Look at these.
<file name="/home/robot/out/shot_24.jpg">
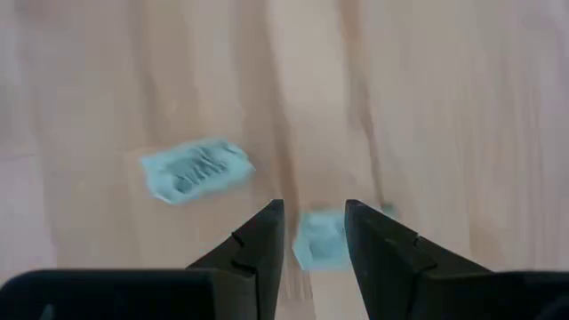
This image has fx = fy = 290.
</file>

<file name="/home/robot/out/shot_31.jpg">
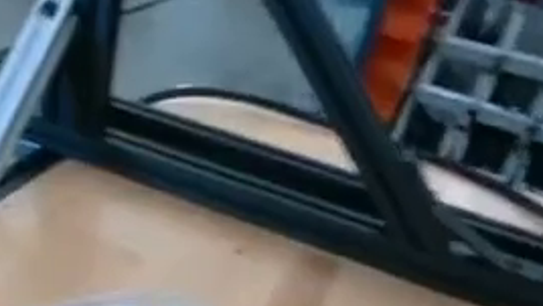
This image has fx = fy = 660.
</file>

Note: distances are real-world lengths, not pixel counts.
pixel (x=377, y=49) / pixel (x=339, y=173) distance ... 75.7 inches
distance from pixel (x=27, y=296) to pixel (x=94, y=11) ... 7.1 inches
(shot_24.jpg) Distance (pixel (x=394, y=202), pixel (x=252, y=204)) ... 3.1 inches
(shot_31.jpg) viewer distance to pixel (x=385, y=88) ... 90.3 inches
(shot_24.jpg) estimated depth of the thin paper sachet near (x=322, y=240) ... 6.2 inches
